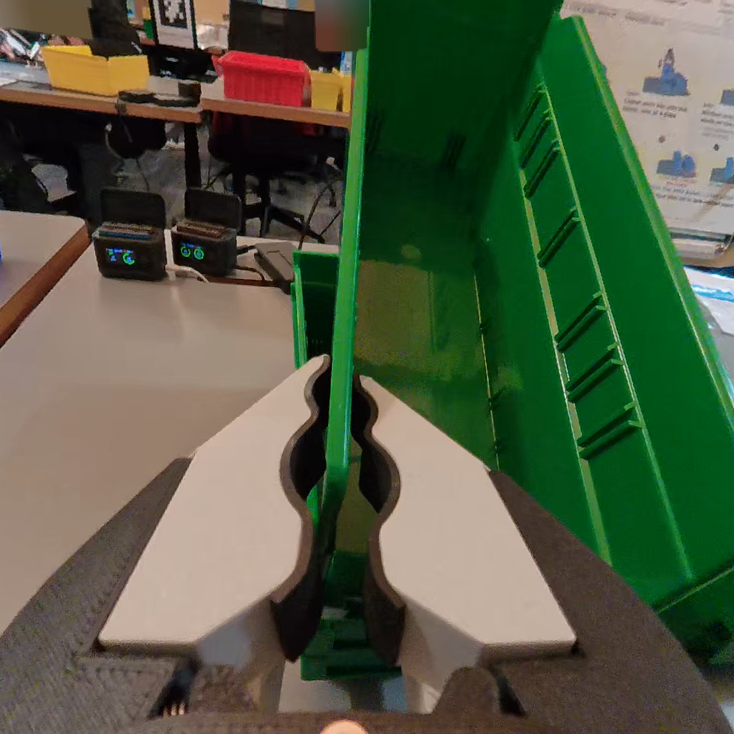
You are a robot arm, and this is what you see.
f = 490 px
[request] What's farther from the viewpoint: the surface at 8,271 or the surface at 663,341?
[reply] the surface at 8,271
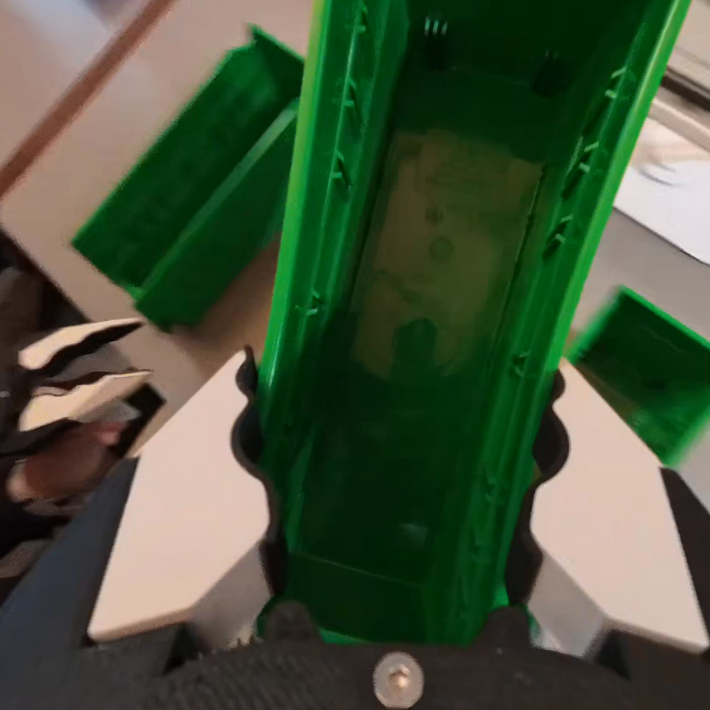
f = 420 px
[request] What's farther from the viewpoint: the surface at 439,352 or the surface at 460,514?
[reply] the surface at 439,352
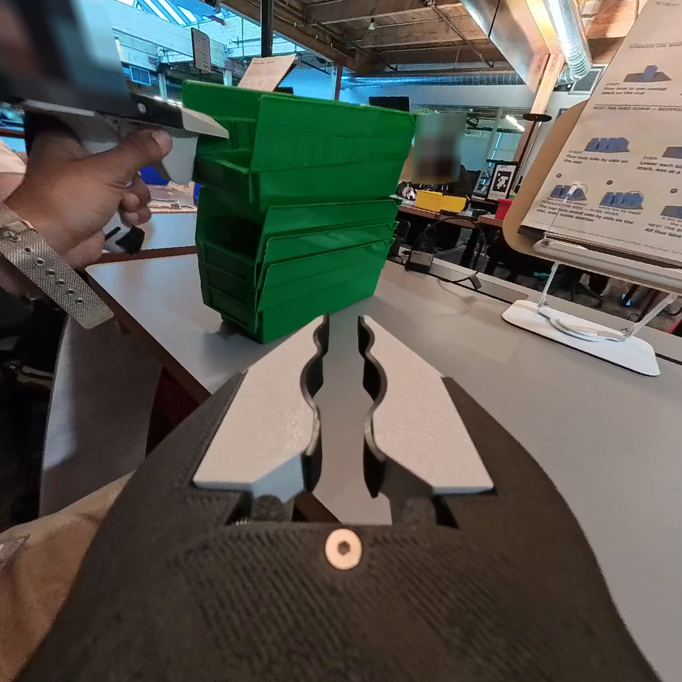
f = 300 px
[request] What's farther from the viewpoint: the surface at 587,533 or the surface at 562,394?
[reply] the surface at 562,394
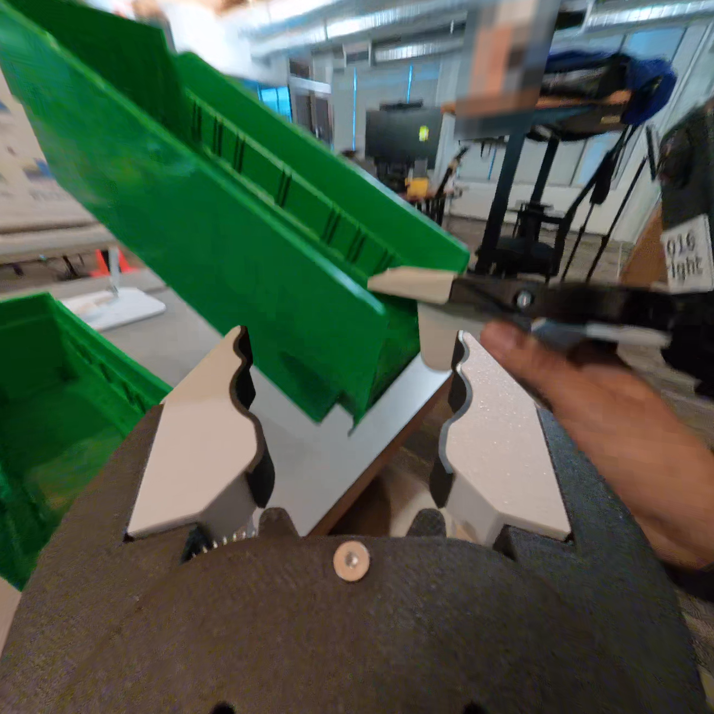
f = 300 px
[request] What's farther from the viewpoint: the surface at 612,83 or the surface at 680,462?
[reply] the surface at 612,83
